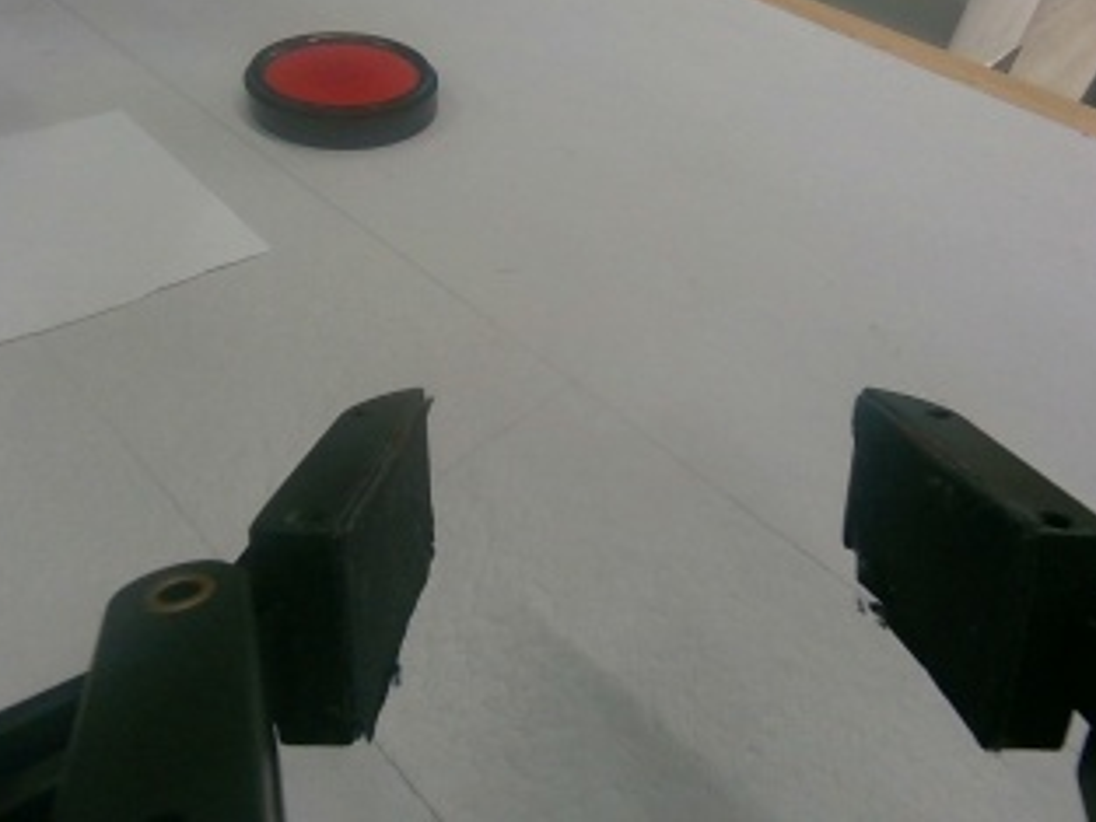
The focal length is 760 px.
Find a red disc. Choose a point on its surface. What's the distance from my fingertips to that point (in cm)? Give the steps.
Where the fingertips would meet: at (633, 445), depth ~ 11.2 cm
Red disc: at (344, 75), depth ~ 27.8 cm
Ahead = object depth - fingertip depth = 27.8 - 11.2 = 16.6 cm
Right of the fingertips ~ -9.2 cm
Down from the fingertips ~ -12.6 cm
Straight-line distance = sqrt(ahead**2 + right**2 + down**2) = sqrt(16.6**2 + (-9.2)**2 + (-12.6)**2) = 22.8 cm
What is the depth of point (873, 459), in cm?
9.3
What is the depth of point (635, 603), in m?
0.157
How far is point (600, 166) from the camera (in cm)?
27.7
